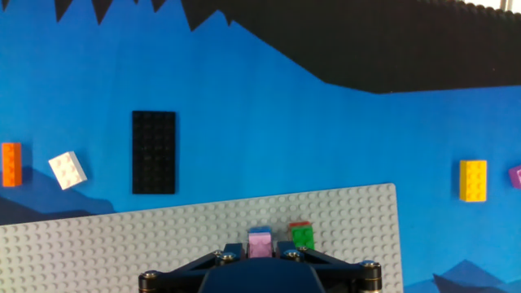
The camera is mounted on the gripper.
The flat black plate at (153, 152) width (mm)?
33 mm

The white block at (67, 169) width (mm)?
20 mm

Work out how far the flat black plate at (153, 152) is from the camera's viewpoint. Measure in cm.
28.8 cm

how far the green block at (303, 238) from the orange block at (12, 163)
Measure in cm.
22.9 cm

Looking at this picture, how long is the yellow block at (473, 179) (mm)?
32 mm

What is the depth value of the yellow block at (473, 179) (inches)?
11.5 in

